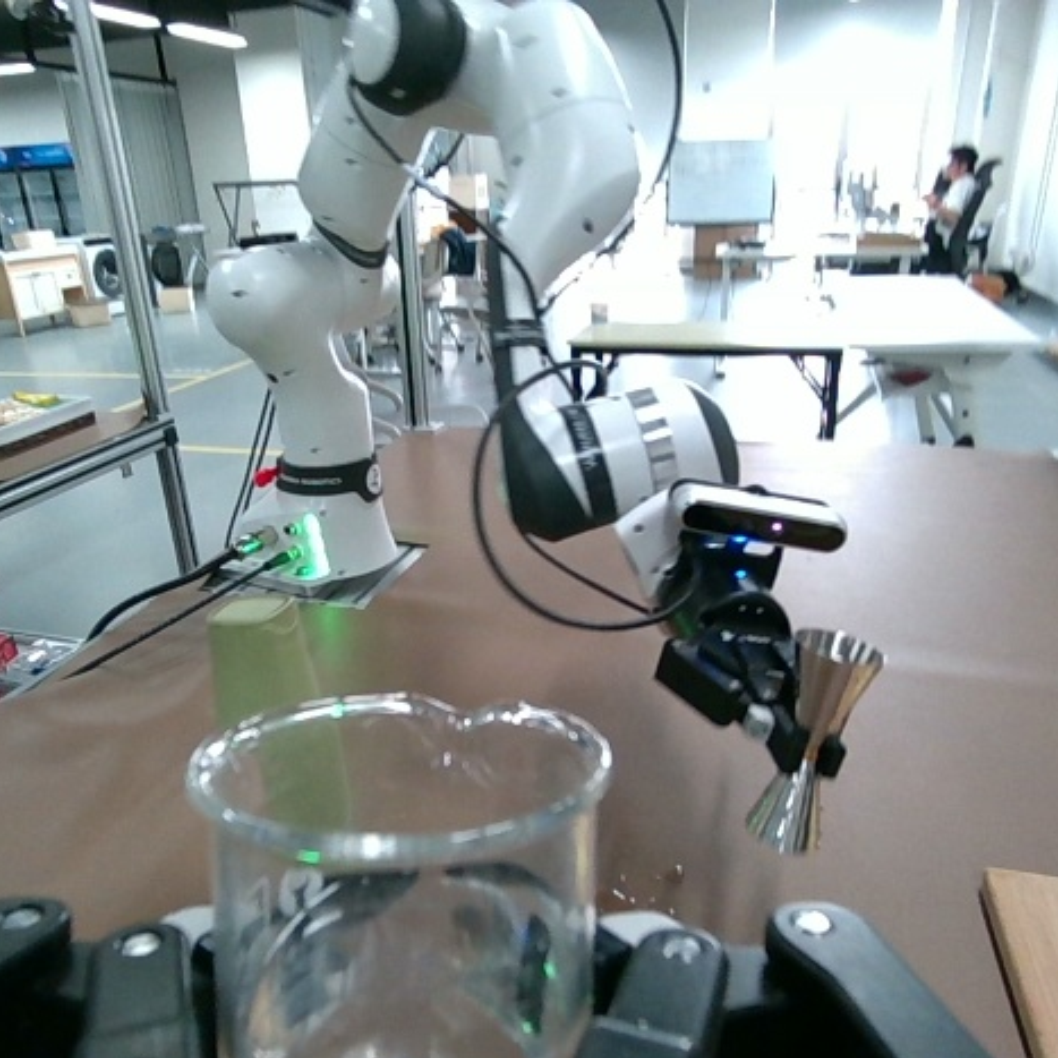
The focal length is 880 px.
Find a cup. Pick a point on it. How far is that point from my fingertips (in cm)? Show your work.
Where the fingertips would meet: at (442, 867), depth ~ 16.4 cm
Cup: at (406, 839), depth ~ 10.8 cm
Ahead = object depth - fingertip depth = 10.8 - 16.4 = -5.6 cm
Right of the fingertips ~ -0.1 cm
Down from the fingertips ~ -2.4 cm
Straight-line distance = sqrt(ahead**2 + right**2 + down**2) = sqrt((-5.6)**2 + (-0.1)**2 + (-2.4)**2) = 6.1 cm
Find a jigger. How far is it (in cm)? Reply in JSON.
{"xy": [839, 662], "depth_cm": 49.7}
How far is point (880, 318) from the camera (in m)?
2.766
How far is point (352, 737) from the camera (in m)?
0.145
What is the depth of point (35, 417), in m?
1.769
